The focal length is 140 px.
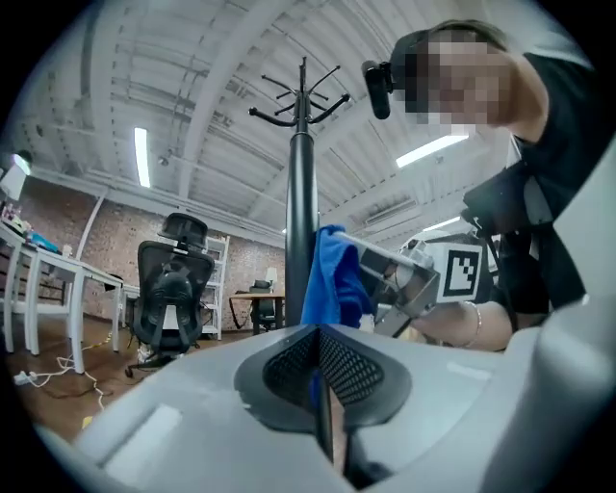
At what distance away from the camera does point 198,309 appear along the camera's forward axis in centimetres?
89.5

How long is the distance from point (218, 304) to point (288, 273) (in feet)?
9.38

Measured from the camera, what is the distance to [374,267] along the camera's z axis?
0.520 ft

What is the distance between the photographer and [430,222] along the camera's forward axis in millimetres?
4255

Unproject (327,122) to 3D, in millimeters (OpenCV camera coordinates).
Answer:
(218, -1856, 1686)

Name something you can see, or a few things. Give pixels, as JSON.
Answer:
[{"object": "office chair", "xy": [173, 290]}]

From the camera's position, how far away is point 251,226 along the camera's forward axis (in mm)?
3616

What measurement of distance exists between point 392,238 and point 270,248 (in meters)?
4.49

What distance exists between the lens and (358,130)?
1.78m

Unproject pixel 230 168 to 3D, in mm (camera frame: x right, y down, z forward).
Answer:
(-1541, -1547, 2302)

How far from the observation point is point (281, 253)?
439.4 centimetres

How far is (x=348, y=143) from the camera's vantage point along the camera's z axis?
200.0cm

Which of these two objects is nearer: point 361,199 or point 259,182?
point 259,182

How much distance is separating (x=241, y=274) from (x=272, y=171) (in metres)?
2.46

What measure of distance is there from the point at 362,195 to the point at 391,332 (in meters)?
3.40

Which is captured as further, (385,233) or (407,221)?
(385,233)

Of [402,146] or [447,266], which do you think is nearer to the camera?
[447,266]

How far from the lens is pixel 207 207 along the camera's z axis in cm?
263.8
